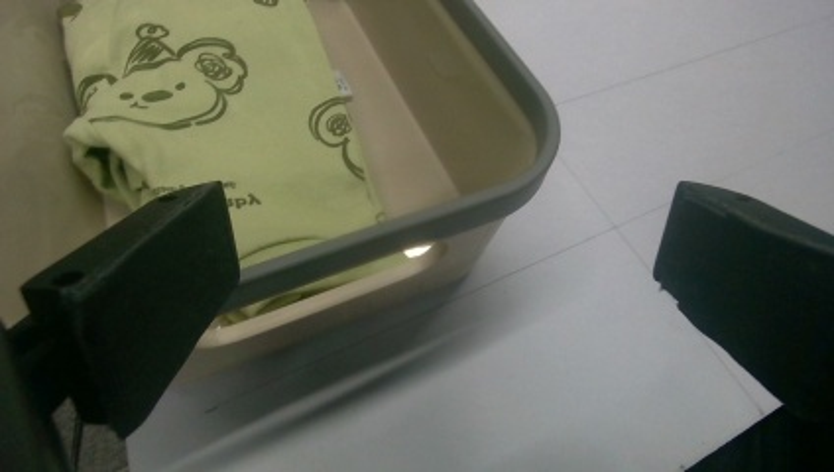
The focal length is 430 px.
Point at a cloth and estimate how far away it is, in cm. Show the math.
Location: (209, 99)
Endpoints: (76, 162), (332, 79)
Size in pixels = √((332 - 76)² + (162 - 79)²) = 269 px
Physical size ≈ 12.4 cm
Depth = focal length · physical size / size in pixels = 430 · 12.4 / 269 = 19.8 cm
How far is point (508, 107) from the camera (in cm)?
17.0
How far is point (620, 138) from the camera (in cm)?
27.1
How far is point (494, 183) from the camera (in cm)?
19.8
